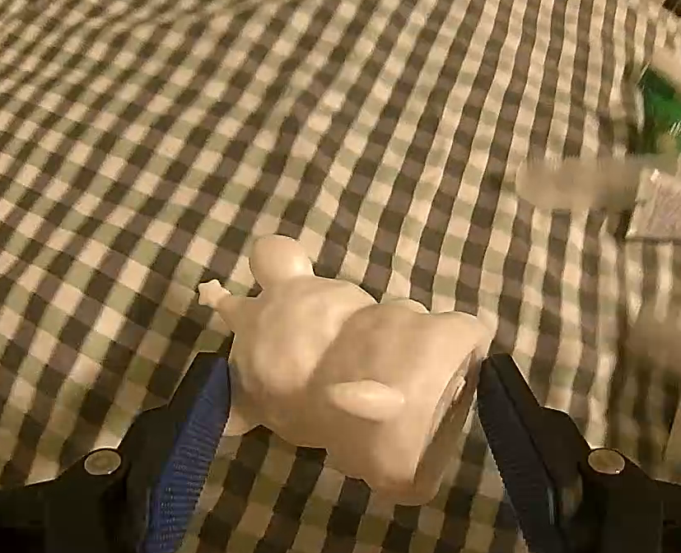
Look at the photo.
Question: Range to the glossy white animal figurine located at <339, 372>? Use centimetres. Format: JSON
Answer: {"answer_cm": 10.5}

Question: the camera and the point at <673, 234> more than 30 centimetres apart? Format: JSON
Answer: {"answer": false}

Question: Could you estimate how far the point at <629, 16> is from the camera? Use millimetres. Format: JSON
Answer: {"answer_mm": 290}

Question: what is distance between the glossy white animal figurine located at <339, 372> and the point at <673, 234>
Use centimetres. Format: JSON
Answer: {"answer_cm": 21.0}

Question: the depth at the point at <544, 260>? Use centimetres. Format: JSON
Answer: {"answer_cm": 20.9}

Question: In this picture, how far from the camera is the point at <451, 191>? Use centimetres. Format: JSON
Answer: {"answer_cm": 21.8}

